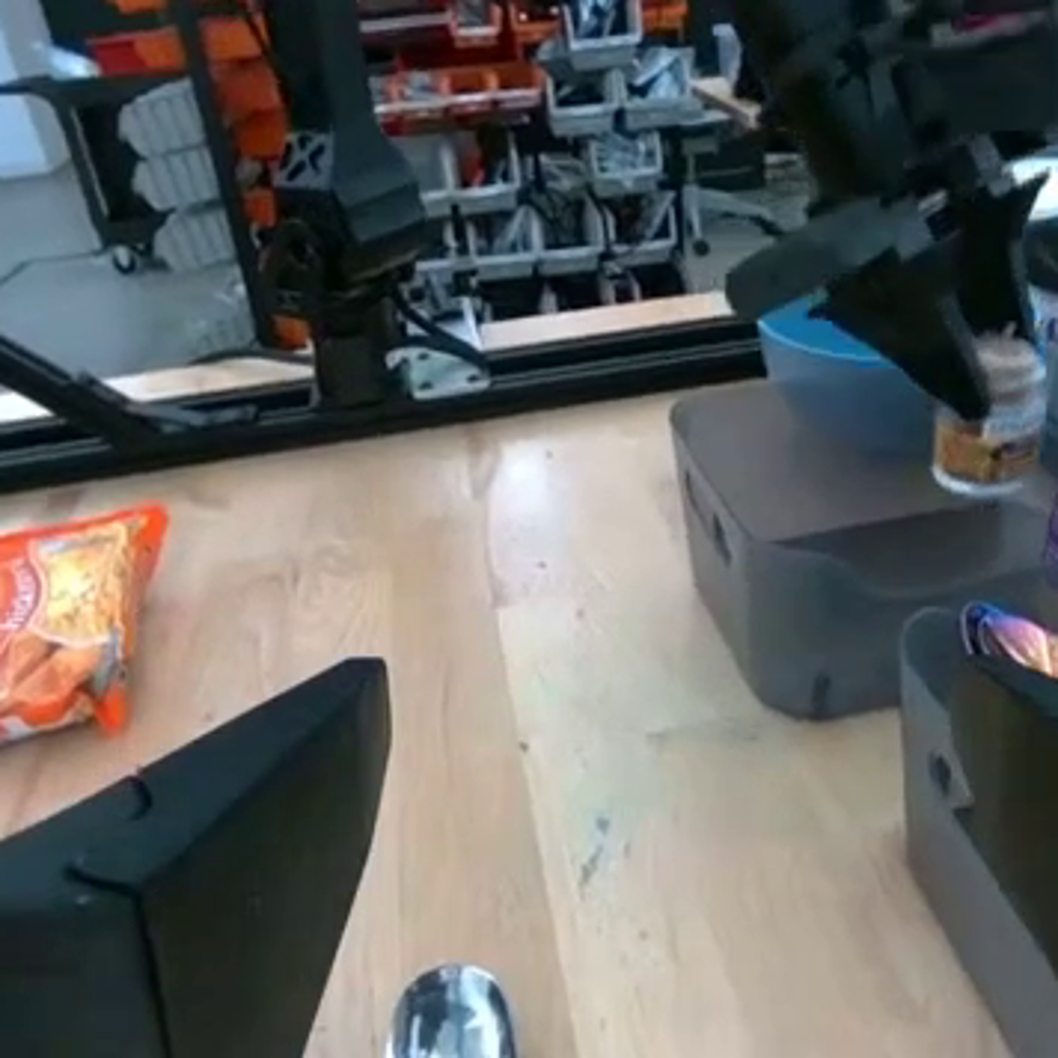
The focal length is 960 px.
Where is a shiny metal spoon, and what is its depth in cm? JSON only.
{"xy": [456, 1011], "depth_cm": 25.1}
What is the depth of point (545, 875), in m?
0.314
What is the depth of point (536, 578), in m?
0.464
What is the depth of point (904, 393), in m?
0.467
